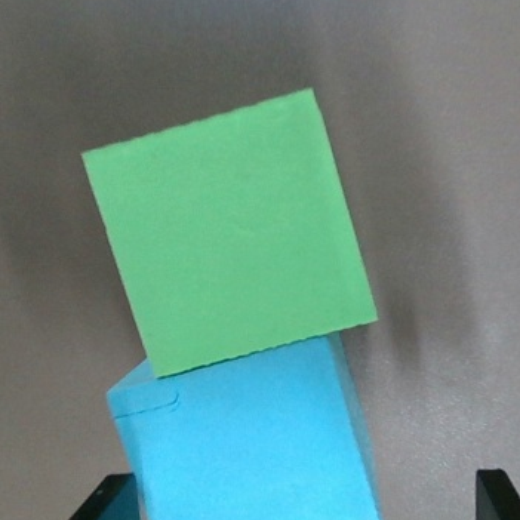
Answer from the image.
> Can you see if the green block @ (x=224, y=230) is left of the fingertips?
Yes.
> how far left right up down to get on the light blue block @ (x=252, y=468)
Left by 1.4 centimetres, up by 1.1 centimetres.
